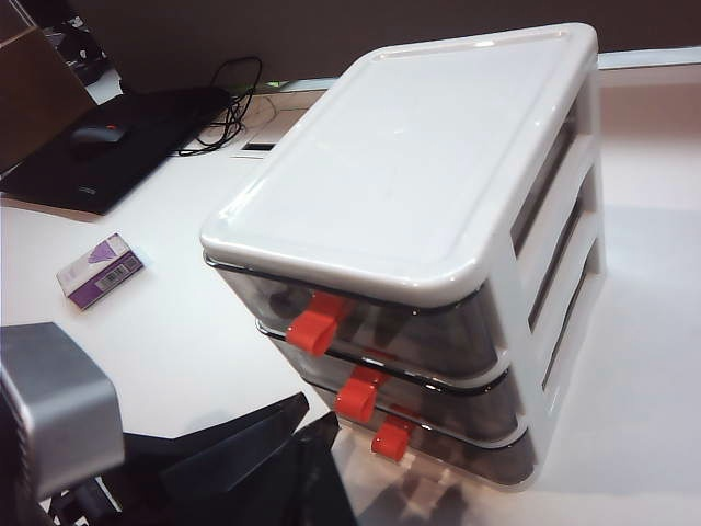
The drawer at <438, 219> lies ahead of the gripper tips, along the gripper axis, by 92 millimetres.
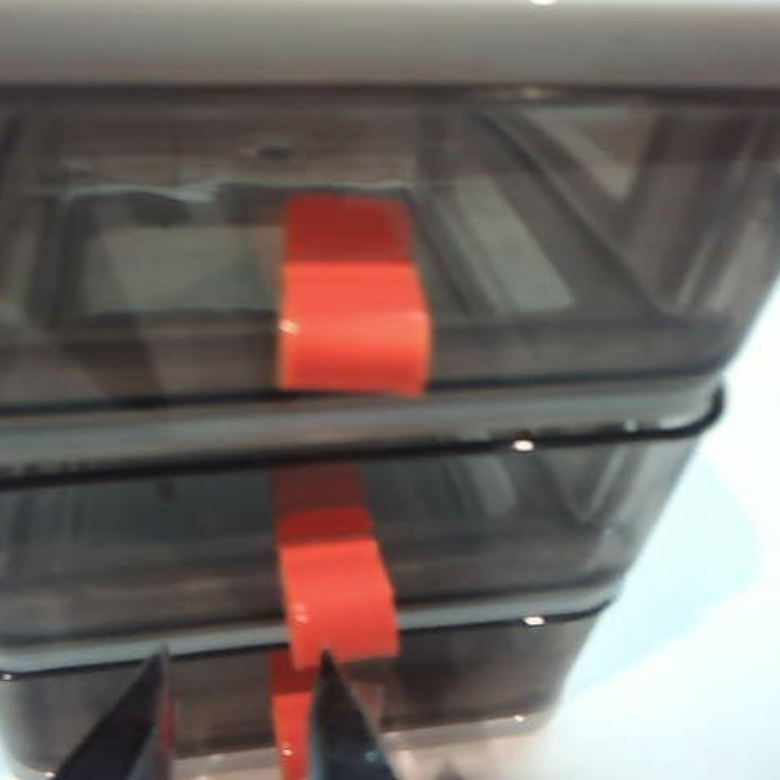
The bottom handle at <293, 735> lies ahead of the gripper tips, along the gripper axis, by 33 millimetres.
